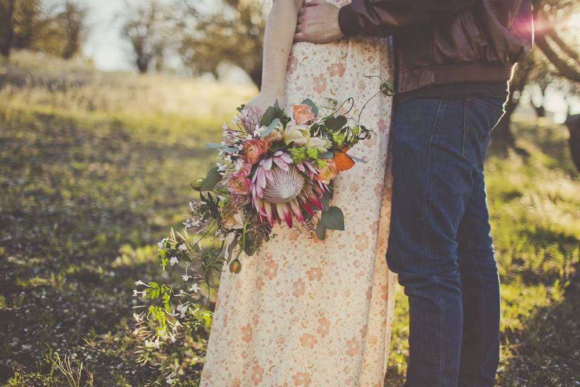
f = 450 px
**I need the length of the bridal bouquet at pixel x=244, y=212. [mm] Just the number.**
851

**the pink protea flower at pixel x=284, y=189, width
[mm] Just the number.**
165

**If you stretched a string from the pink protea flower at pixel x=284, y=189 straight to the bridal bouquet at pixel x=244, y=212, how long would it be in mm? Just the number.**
126

